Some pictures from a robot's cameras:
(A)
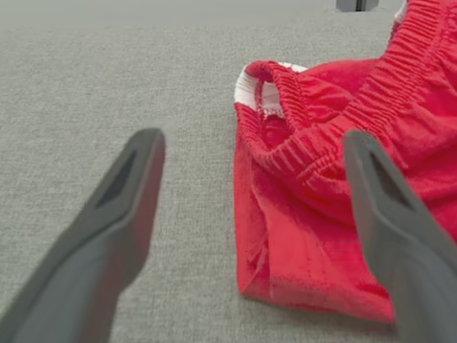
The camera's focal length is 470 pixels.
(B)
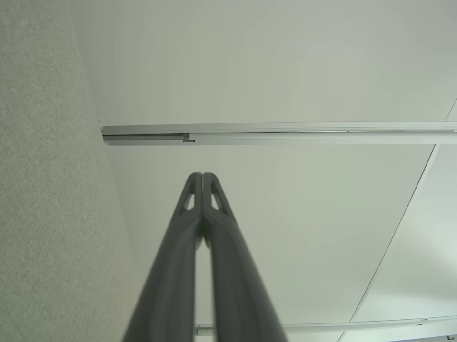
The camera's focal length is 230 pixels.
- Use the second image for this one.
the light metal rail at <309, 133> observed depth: 70.5 cm
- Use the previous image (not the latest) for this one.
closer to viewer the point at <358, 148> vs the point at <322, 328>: the point at <358, 148>
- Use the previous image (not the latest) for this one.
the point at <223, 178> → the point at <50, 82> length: 16.1 cm
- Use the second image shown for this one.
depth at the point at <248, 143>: 70.4 cm
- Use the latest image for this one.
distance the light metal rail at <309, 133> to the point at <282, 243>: 44.8 cm
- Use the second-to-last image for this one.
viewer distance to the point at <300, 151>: 17.2 cm
